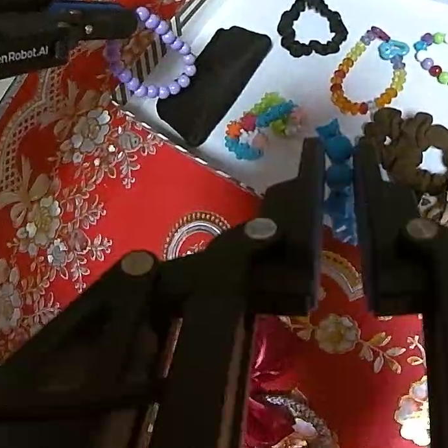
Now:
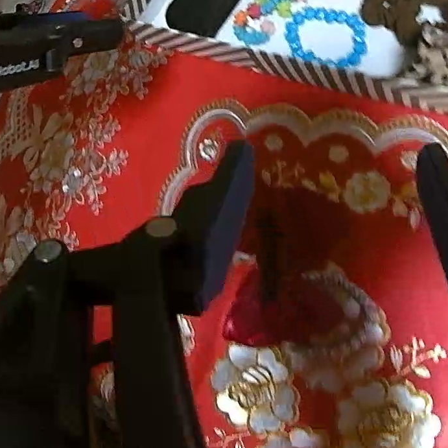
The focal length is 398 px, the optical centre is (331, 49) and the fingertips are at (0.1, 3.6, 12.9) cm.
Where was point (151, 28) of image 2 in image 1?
[140, 116]
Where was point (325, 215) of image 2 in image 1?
[296, 348]
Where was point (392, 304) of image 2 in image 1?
[348, 435]
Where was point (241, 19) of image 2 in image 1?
[234, 130]
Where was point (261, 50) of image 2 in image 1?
[249, 174]
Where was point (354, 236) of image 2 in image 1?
[321, 372]
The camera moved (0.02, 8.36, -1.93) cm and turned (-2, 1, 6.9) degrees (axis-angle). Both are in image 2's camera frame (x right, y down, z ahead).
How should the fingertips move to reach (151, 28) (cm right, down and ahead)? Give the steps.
In image 1: (140, 116)
Lens distortion: too large to triangulate
Depth by eye: about 30.7 cm
Right of the camera: about -15.1 cm
Down from the camera: about -1.7 cm
Offset = (right, down, depth) - fingertips = (-15.1, -1.7, 30.7) - (0.1, 3.6, 12.9) = (-15.2, -5.3, 17.8) cm
Would closing now pinch that exact spot? no
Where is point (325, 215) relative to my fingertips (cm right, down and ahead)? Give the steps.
In image 1: (296, 348)
Lens distortion: too large to triangulate
Depth by eye: about 22.3 cm
Right of the camera: about -0.4 cm
Down from the camera: about 9.9 cm
Offset = (right, down, depth) - fingertips = (-0.4, 9.9, 22.3) - (0.1, 3.6, 12.9) = (-0.5, 6.3, 9.4) cm
Would closing now pinch that exact spot? no
